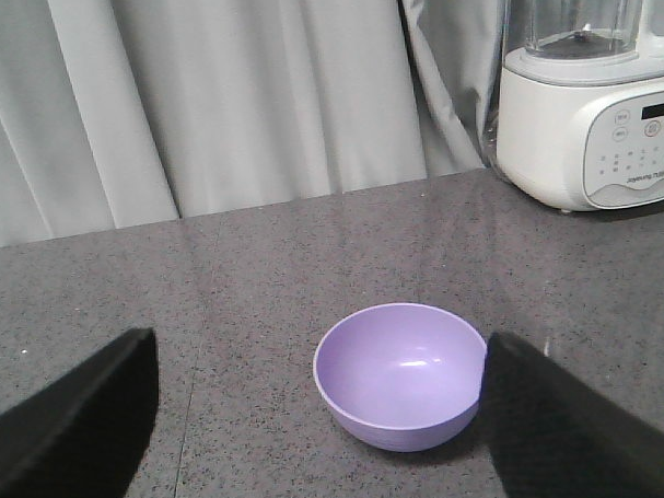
Operator: Quick one: the point at x=481, y=493 nearer the lens than the point at x=146, y=258?
Robot: yes
Operator: Need the farther of the point at x=257, y=38 and the point at x=509, y=384 from the camera.
Robot: point at x=257, y=38
Operator: For this photo, is the point at x=522, y=243 or the point at x=209, y=381 closer to the camera?
Robot: point at x=209, y=381
